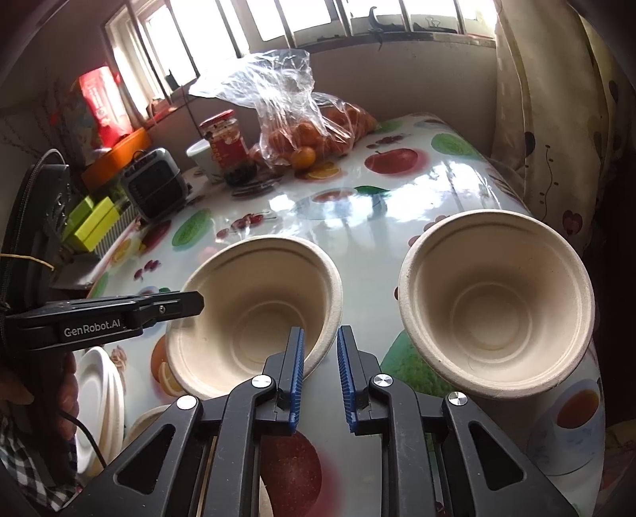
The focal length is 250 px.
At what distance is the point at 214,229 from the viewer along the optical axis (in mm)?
325

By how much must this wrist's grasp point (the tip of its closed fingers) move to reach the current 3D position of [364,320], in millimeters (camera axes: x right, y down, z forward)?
(34, 1, 49)

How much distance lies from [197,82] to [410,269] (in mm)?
512

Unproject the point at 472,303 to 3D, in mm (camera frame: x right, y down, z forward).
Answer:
(114, 24, 153)

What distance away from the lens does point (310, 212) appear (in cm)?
28.8

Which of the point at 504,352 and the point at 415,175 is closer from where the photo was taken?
the point at 504,352

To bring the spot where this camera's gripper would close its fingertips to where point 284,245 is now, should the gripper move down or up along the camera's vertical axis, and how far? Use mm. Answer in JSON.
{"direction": "up", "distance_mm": 55}

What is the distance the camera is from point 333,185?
12.48 inches

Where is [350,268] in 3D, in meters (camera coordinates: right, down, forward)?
(0.029, -0.001, 0.215)

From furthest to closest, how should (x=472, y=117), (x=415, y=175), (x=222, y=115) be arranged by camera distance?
1. (x=472, y=117)
2. (x=222, y=115)
3. (x=415, y=175)

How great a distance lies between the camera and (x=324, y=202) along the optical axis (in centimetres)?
29.6

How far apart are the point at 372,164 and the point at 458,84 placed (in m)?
0.38

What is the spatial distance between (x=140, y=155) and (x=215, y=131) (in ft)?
1.56

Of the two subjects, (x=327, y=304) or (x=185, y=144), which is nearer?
(x=327, y=304)

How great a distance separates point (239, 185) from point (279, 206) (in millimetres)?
143

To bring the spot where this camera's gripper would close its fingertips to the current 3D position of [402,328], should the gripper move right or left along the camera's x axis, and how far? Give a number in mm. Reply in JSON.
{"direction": "right", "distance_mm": 60}

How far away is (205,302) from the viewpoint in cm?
18.4

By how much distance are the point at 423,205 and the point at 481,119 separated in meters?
0.46

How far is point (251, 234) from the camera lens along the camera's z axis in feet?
0.96

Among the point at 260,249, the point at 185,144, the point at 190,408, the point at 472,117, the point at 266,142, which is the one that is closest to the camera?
the point at 190,408

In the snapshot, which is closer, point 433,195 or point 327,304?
point 327,304

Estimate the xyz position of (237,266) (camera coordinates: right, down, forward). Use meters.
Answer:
(-0.067, -0.003, 0.195)

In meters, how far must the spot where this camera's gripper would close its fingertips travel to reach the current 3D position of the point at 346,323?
0.06

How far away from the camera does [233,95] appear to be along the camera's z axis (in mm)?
356

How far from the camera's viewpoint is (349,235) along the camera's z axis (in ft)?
0.80

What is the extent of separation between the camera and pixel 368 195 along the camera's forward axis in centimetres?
28.1

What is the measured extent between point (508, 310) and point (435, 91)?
0.54 meters
